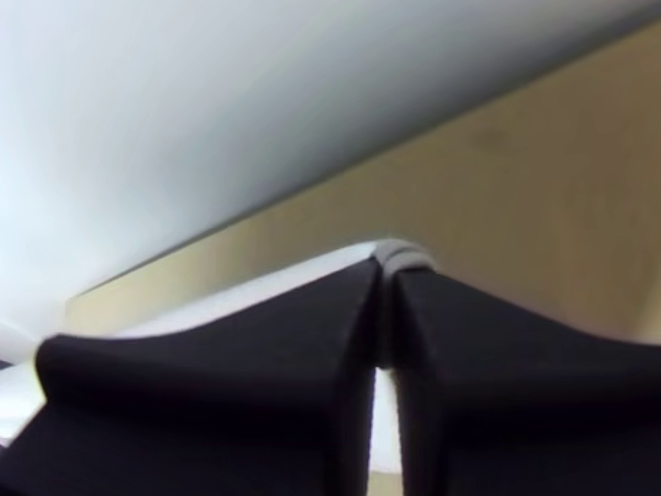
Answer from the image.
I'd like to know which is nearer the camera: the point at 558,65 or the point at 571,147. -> the point at 571,147
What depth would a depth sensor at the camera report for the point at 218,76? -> 0.459 metres
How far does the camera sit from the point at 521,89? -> 0.464 metres
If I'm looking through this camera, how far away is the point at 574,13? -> 0.419 metres
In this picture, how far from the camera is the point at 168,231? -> 0.720 metres
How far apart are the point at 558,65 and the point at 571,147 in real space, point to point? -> 0.135 metres
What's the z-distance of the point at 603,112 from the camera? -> 0.400 metres
